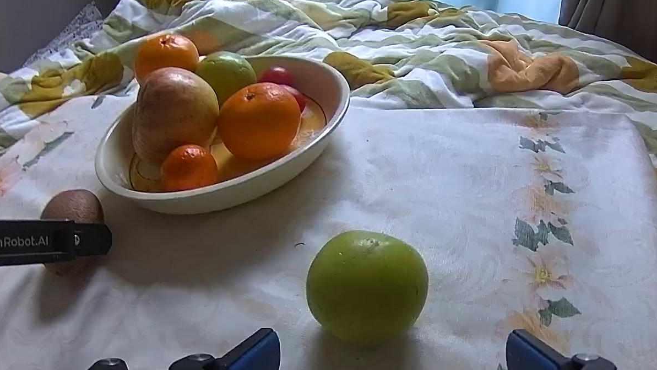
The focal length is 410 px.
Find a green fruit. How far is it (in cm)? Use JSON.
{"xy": [368, 279], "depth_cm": 15.9}
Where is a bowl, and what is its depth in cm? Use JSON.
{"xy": [316, 80], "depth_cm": 31.6}
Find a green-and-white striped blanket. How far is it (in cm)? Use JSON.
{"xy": [401, 51], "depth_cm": 84.6}
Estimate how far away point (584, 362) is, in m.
0.090
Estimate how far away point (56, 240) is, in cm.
14.3
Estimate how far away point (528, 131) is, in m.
0.309
